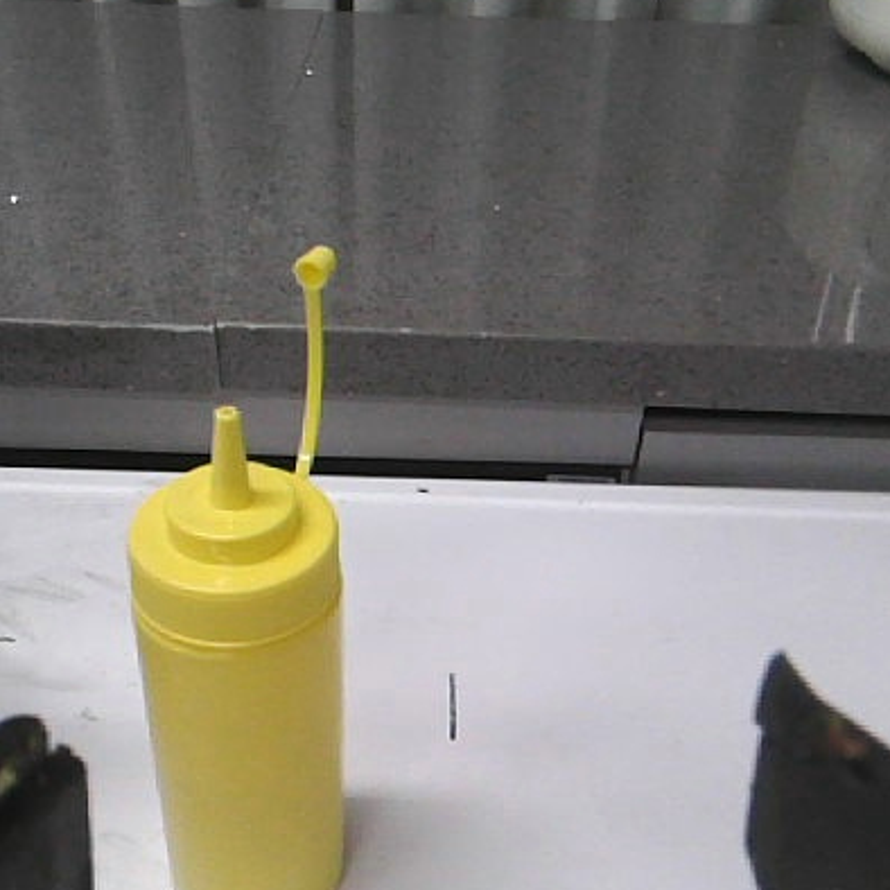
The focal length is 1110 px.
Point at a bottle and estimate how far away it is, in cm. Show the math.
Position in the image: (238, 541)
Opposite edges: (135, 597), (340, 592)
Size in the image = sqrt((340 - 135)^2 + (597 - 592)^2) = 205 px
Physical size ≈ 5.8 cm
Depth = focal length * physical size / size in the image = 1110 * 5.8 / 205 = 31.4 cm
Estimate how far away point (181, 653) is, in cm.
30.8
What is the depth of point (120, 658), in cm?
49.7
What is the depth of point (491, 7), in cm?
102.2
